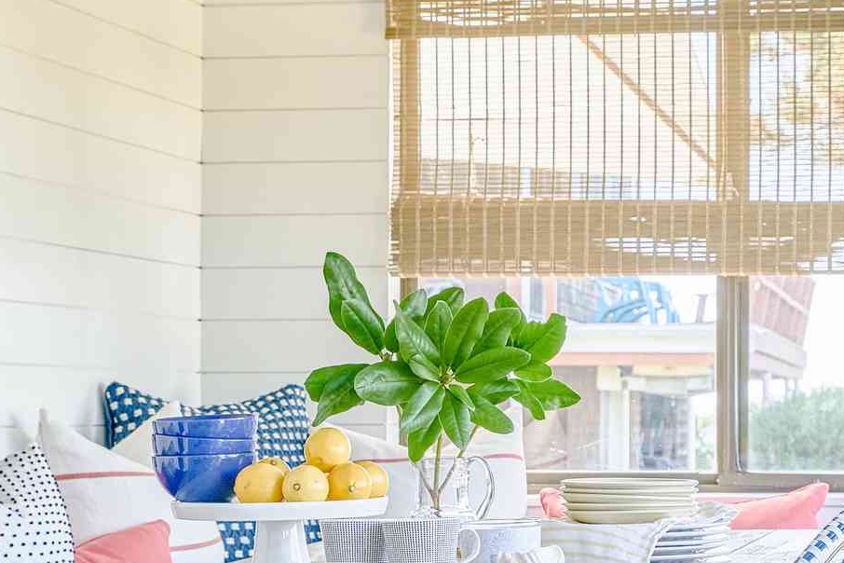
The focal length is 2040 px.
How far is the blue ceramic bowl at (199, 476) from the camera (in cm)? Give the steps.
Opposite edges: (156, 469), (244, 467)
Real span: about 11.6 cm
Apparent span = sqrt((244 - 156)^2 + (469 - 467)^2) = 88 px
Depth = focal length * real span / apparent span = 2040 * 11.6 / 88 = 268.9 cm
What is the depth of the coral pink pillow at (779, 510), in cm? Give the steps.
Opposite edges: (729, 523), (825, 504)
Real span: about 24.5 cm
Apparent span = sqrt((825 - 729)^2 + (523 - 504)^2) = 98 px
Depth = focal length * real span / apparent span = 2040 * 24.5 / 98 = 510.0 cm
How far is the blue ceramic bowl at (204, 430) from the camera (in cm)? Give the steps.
Opposite edges: (153, 422), (257, 428)
Real span: about 13.6 cm
Apparent span = sqrt((257 - 153)^2 + (428 - 422)^2) = 104 px
Depth = focal length * real span / apparent span = 2040 * 13.6 / 104 = 266.8 cm
